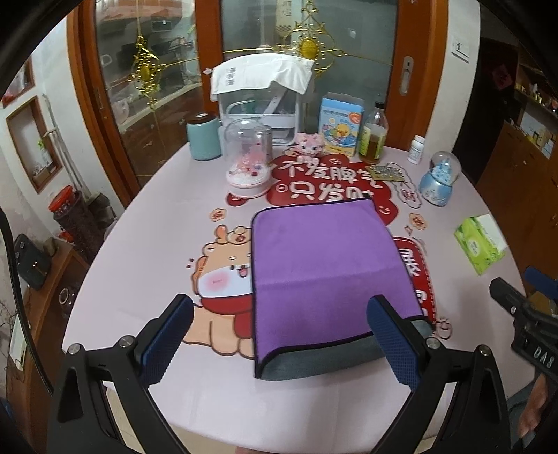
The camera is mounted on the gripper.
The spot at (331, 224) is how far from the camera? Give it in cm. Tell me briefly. About 43.3 cm from the camera.
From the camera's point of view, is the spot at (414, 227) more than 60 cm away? no
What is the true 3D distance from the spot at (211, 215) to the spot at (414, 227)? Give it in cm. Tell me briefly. Best guess: 47.0 cm.
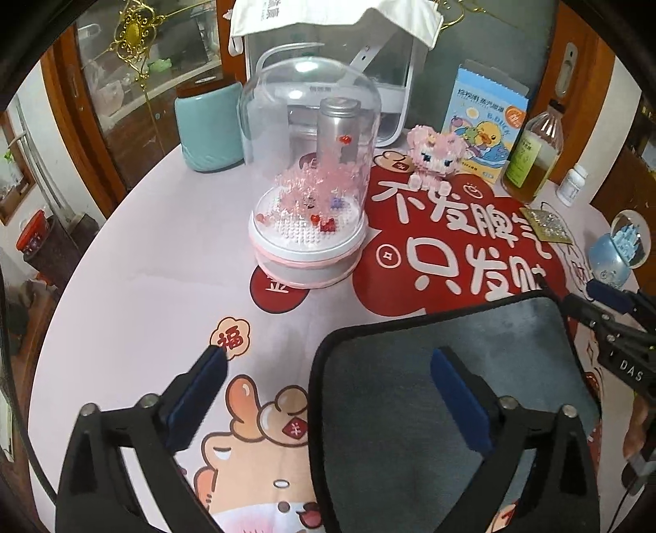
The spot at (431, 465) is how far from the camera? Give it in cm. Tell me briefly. About 13.0 cm from the camera.
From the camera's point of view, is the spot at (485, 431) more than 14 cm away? no
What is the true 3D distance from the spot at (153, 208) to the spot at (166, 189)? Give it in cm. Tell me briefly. Best guess: 4.4 cm.
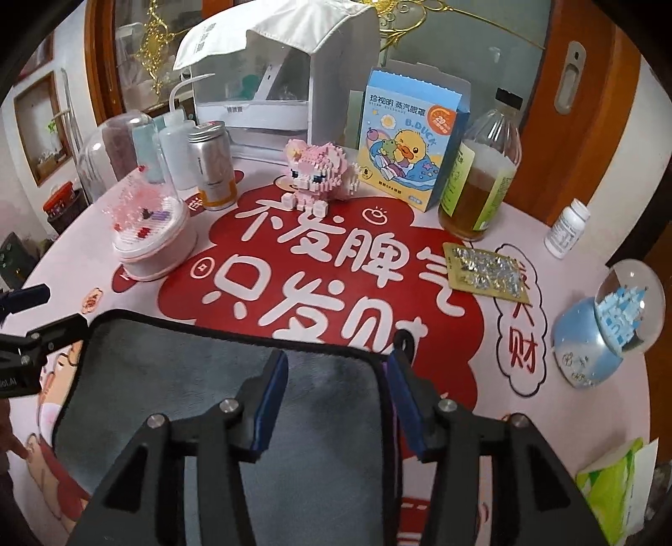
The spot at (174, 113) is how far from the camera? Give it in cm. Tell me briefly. About 25.1 cm from the camera.
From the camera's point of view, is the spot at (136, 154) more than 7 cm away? yes
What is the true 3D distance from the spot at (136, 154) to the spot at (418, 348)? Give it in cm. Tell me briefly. Best guess: 31.2 cm.
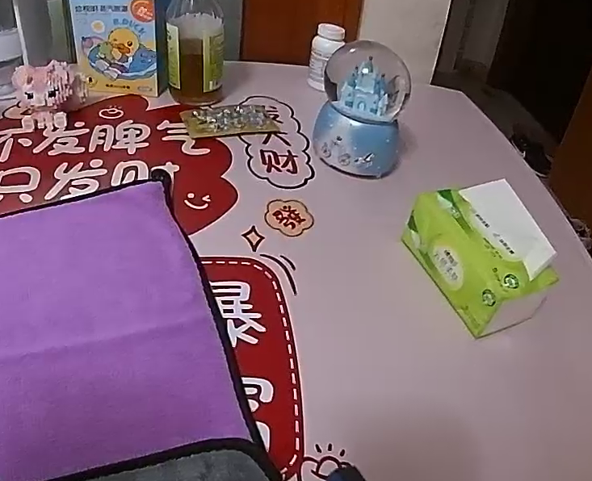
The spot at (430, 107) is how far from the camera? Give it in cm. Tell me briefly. About 79.8 cm from the camera.
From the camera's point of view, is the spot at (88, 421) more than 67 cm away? no
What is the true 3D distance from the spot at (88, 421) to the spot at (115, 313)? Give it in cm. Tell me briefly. Best guess: 9.9 cm.
